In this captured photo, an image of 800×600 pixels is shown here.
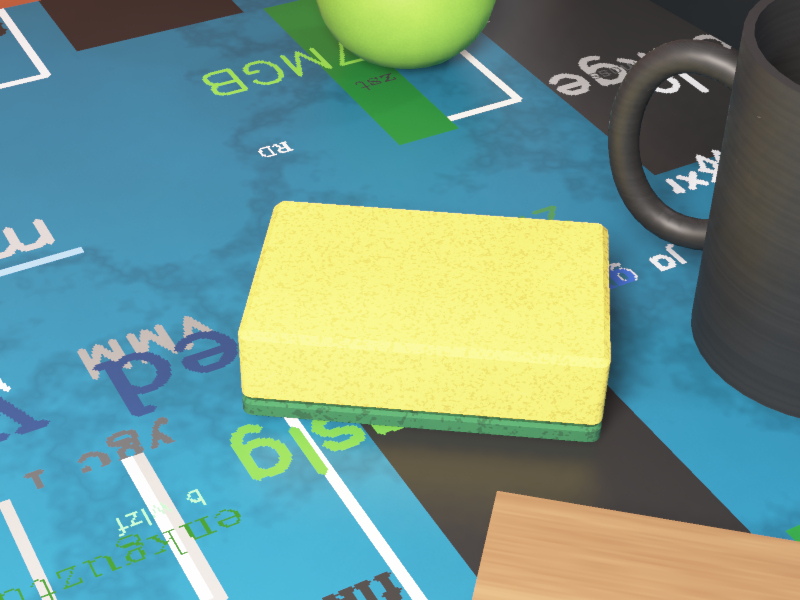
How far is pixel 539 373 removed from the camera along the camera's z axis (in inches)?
16.30

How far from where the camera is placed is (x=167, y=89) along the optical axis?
1.905 ft

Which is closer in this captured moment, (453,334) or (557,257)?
(453,334)

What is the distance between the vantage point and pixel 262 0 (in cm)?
64.0

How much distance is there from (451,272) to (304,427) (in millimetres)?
63

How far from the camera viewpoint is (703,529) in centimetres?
36.2

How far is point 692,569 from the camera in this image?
352 mm

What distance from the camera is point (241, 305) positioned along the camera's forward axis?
1.563 ft

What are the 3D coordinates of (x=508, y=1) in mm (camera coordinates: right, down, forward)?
(47, -130, 644)

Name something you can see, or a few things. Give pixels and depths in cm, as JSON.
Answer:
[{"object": "mug", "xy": [745, 204], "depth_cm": 41.7}]

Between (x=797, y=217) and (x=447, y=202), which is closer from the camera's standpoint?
(x=797, y=217)

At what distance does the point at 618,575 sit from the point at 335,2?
289mm

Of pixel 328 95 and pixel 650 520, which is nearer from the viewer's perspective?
pixel 650 520

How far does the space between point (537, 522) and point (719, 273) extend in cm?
11.6

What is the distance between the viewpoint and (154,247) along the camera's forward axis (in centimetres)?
50.0

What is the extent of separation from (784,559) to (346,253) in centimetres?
16.1

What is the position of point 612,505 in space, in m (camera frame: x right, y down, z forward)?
(0.059, 0.057, 0.410)

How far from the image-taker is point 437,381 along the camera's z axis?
420 mm
